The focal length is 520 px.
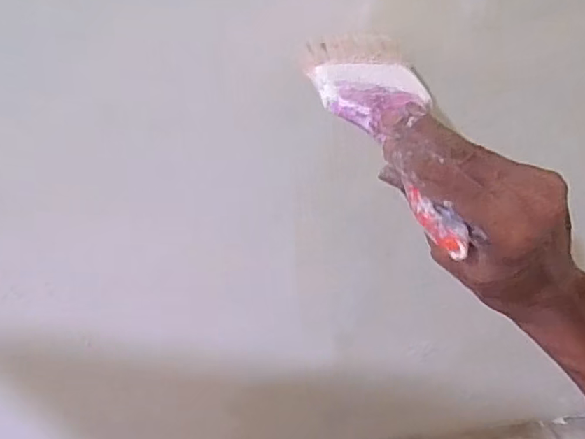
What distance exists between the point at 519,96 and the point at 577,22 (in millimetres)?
69

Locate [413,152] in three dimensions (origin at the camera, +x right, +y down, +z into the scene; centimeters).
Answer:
(6.4, -3.5, 27.5)

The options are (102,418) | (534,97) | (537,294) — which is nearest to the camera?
(537,294)

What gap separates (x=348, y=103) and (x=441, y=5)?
137 millimetres

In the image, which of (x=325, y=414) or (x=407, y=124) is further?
(x=325, y=414)

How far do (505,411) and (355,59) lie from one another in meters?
0.551

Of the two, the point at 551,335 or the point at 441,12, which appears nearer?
the point at 551,335

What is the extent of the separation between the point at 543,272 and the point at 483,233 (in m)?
0.048

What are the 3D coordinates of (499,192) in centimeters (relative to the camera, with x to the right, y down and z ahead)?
(10.5, -1.4, 26.5)

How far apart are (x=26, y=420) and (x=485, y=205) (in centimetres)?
55.9

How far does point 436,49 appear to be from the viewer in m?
0.410

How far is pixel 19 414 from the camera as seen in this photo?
1.899ft

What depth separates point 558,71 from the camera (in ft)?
1.437

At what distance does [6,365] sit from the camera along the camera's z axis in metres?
0.530

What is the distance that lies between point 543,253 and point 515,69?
0.219 m

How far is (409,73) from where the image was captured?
35.4 cm

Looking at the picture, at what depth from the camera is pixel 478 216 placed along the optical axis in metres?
0.259

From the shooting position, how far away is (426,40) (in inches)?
15.85

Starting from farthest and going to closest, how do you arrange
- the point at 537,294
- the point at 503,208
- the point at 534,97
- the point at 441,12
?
the point at 534,97
the point at 441,12
the point at 537,294
the point at 503,208

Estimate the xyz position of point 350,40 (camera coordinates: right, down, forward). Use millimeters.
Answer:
(41, -126, 369)

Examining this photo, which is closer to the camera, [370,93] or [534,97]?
[370,93]

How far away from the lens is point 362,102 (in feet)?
1.073

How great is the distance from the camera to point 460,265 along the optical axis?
29.7cm
